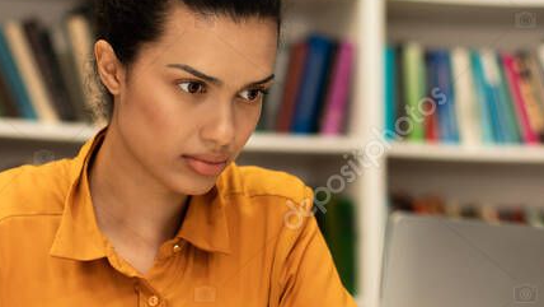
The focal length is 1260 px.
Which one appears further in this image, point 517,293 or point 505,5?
point 505,5

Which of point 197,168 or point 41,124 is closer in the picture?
point 197,168

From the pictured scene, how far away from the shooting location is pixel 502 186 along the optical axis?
322 cm

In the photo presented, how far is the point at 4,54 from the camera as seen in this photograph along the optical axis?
9.02ft

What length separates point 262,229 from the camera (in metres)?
1.66

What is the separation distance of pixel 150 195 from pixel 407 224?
724 millimetres

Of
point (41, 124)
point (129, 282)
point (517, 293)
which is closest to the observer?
point (517, 293)

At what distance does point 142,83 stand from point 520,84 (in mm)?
1580

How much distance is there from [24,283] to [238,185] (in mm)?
334

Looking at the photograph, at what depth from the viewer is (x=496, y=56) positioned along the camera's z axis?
3.02 m

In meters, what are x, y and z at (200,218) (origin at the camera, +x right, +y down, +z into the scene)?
(-0.09, 0.08, 1.63)

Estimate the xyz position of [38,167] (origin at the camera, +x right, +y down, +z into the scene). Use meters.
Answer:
(-0.31, 0.02, 1.70)

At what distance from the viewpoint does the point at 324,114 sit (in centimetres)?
295

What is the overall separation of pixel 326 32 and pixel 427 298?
2195mm

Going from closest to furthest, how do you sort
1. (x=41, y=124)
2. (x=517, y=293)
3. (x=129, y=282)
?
1. (x=517, y=293)
2. (x=129, y=282)
3. (x=41, y=124)

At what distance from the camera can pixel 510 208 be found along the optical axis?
307 cm

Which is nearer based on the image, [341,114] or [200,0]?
[200,0]

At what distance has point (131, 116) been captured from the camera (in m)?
1.64

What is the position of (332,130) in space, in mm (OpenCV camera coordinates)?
(141, -53, 2930)

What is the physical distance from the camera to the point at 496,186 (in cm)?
322

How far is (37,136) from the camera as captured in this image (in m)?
2.71

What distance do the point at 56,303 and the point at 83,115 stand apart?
4.11 ft

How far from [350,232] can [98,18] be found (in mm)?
1254
